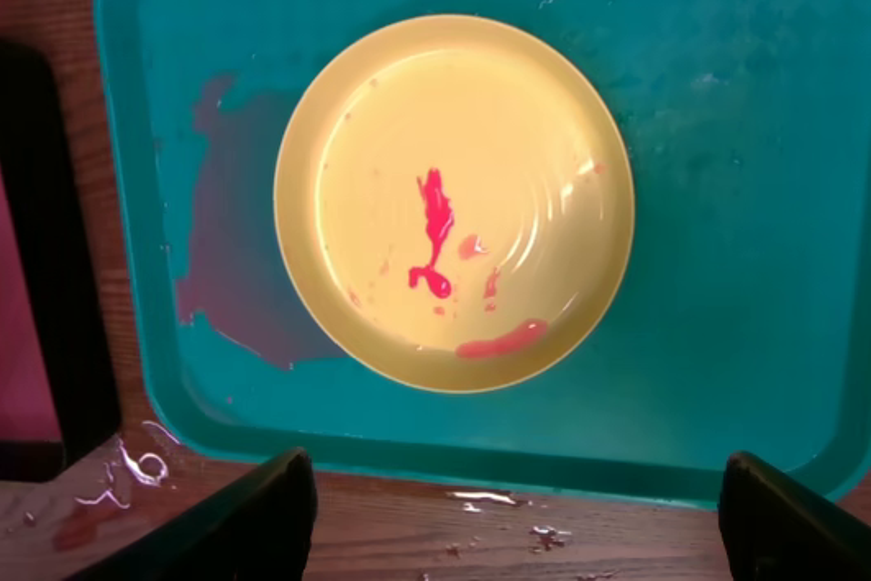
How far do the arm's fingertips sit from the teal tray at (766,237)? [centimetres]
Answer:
The gap is 21.2 centimetres.
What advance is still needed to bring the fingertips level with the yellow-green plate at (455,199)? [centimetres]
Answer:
20.4 centimetres or so.
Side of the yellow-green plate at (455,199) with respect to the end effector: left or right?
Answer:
Going by the photo, left.
